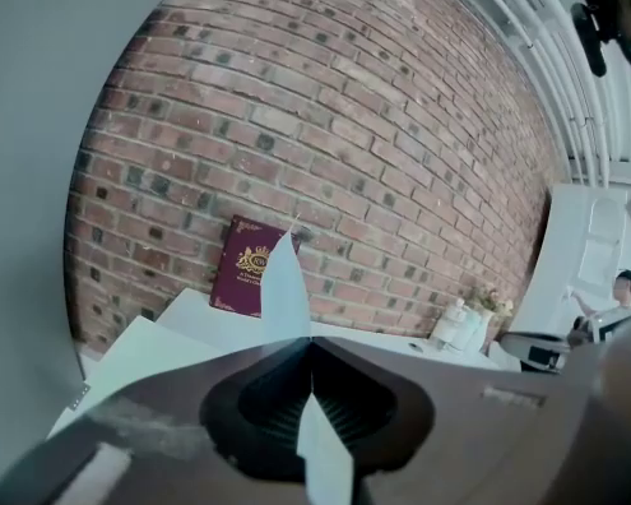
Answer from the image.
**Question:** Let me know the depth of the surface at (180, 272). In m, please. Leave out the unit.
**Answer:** 0.413

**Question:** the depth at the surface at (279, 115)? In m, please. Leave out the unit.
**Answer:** 0.377

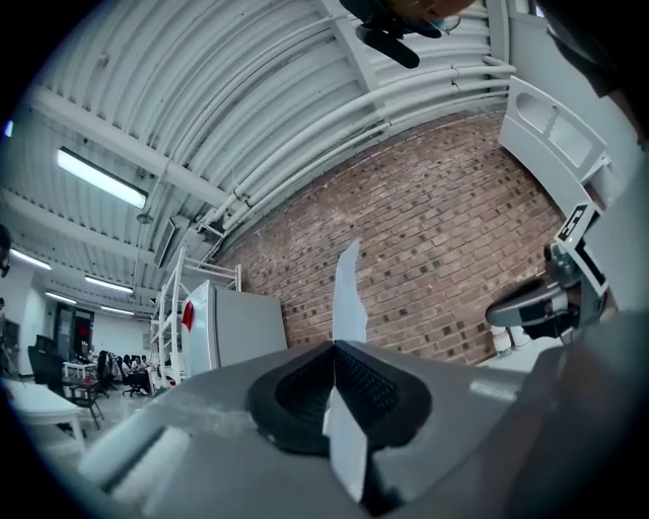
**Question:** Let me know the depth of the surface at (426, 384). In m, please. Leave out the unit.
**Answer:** 0.048

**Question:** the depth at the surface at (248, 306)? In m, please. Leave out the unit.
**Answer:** 0.836

